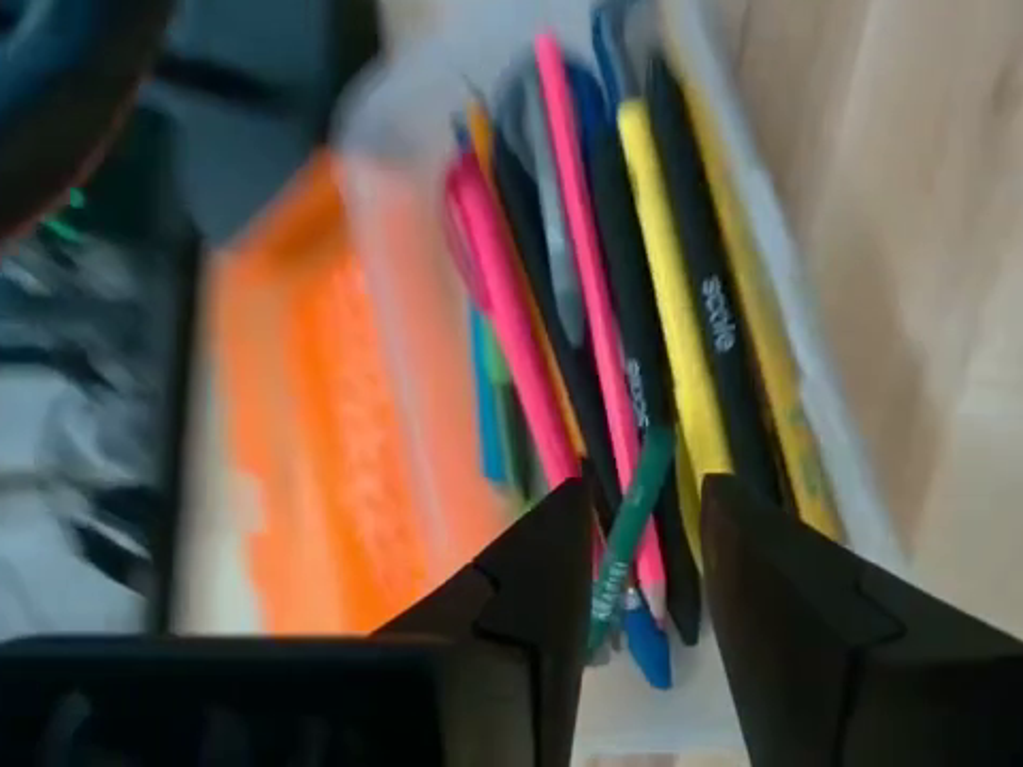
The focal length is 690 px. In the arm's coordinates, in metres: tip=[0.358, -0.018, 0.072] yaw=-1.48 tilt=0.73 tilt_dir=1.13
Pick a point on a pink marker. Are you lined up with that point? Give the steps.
Pink marker: pixel (555, 88)
Spot straight below the gripper: (809, 469)
Error right in the picture ≈ -0.069 m
Error up in the picture ≈ 0.106 m
Picture right, in the arm's axes = (cos(yaw), sin(yaw)) = (cos(-1.48), sin(-1.48)) = (0.091, -0.996)
Picture up, in the arm's axes = (-sin(yaw), cos(yaw)) = (0.996, 0.091)
Move = error right * picture right + error up * picture up = -0.069 * (0.091, -0.996) + 0.106 * (0.996, 0.091) = (0.099, 0.078) m
Goal = tip + move = (0.358, -0.018) + (0.099, 0.078) = (0.457, 0.060) m
Distance to move = sqrt(0.099^2 + 0.078^2) = 0.126 m
Lined up (within 0.02 m)? 0.126 >= 0.02, so no
